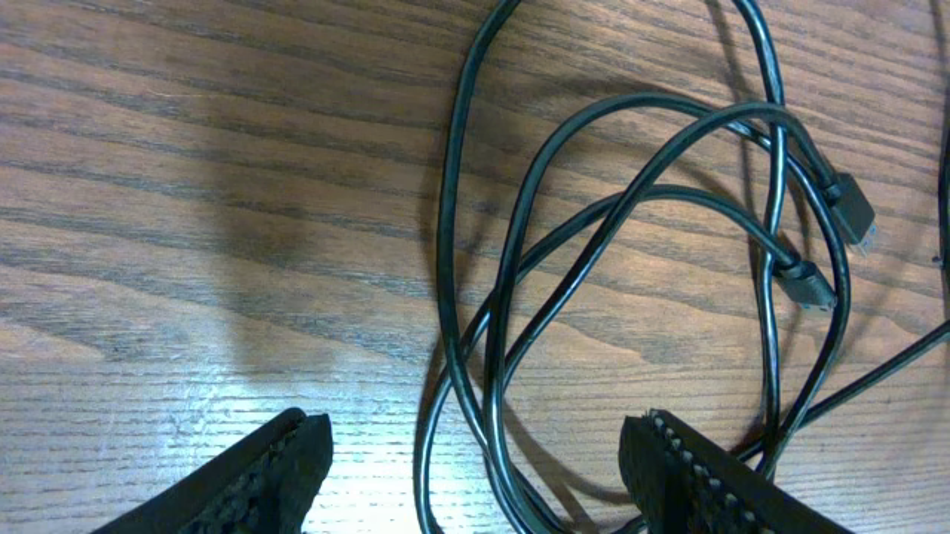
**please estimate depth for the small plug seen at (803, 282)
[millimeters] Roughly is fine.**
173 millimeters

**How wide does the hand have to open to take the small plug seen at (803, 282) in millimeters? Roughly is fine.**
14 millimeters

